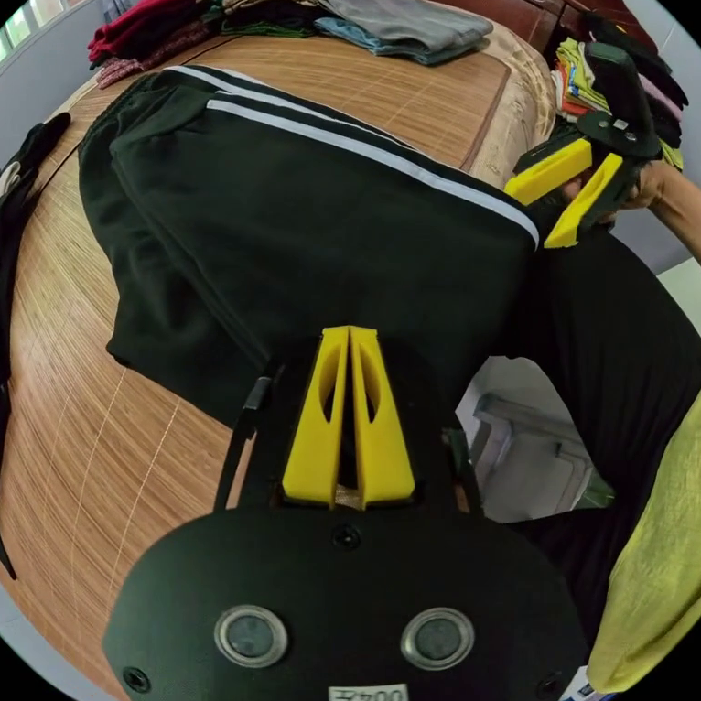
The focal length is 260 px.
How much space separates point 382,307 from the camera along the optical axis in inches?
7.52

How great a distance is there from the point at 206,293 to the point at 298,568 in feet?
0.680

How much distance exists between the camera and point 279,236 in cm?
19.3

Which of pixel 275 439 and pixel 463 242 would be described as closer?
pixel 275 439

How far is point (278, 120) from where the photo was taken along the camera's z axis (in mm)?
217

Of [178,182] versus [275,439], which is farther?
[178,182]

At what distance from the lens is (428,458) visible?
0.233ft

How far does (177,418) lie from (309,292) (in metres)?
0.169

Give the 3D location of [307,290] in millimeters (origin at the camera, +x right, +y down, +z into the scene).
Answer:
(-33, -45, 190)

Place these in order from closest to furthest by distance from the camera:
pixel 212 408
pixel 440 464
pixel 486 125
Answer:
pixel 440 464 → pixel 212 408 → pixel 486 125

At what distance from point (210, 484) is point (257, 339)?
0.465 feet

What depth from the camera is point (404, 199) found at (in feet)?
0.674

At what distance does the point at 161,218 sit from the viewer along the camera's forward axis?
7.58 inches

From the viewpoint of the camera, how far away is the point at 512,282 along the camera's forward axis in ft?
0.642

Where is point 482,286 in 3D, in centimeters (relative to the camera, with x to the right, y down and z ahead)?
(10.9, -5.1, 19.3)

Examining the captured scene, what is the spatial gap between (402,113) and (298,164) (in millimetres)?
217

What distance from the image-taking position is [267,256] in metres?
0.190

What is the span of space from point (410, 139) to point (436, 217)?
0.168 meters

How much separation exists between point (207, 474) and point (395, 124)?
1.531 feet

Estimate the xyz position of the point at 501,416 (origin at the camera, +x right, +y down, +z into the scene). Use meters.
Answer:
(0.463, 0.207, 0.710)

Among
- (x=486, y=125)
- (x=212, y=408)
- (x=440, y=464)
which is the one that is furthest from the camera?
(x=486, y=125)

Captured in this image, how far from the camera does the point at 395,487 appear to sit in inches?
2.53
